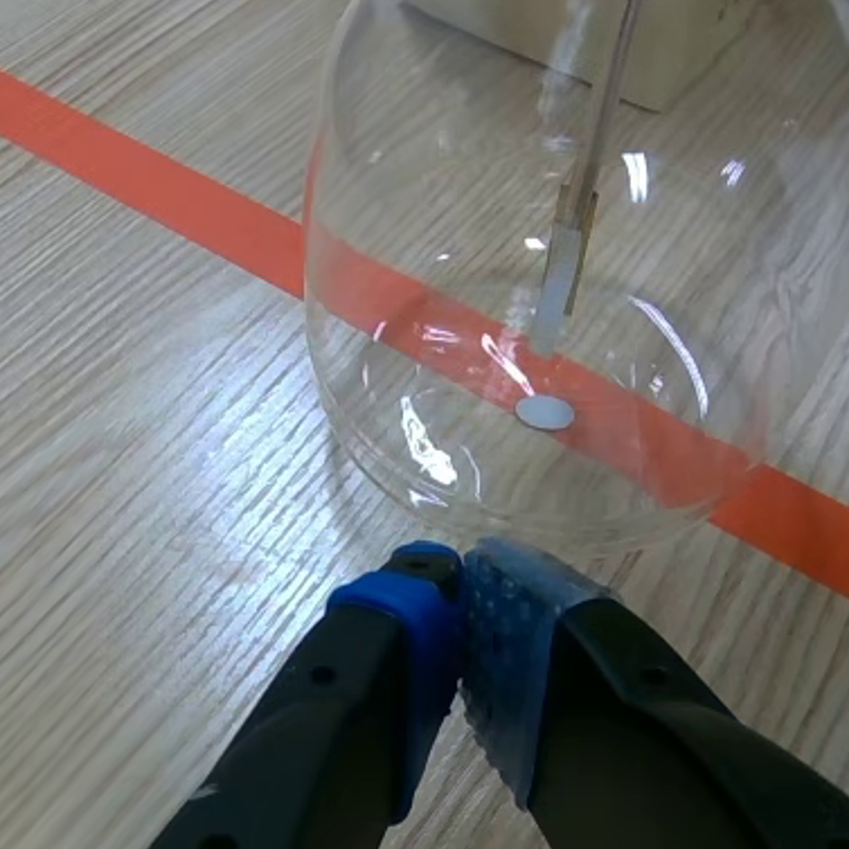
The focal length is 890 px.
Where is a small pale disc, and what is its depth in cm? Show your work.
Position in the image: (543, 413)
Edges: (516, 413), (573, 413)
Span in pixels = 573 - 516 = 57 px
True span ≈ 1.2 cm
Distance = focal length * true span / span in pixels = 890 * 1.2 / 57 = 18.7 cm
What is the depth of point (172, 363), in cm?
19.5
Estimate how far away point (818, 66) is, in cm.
24.9
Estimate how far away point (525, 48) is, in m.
0.249
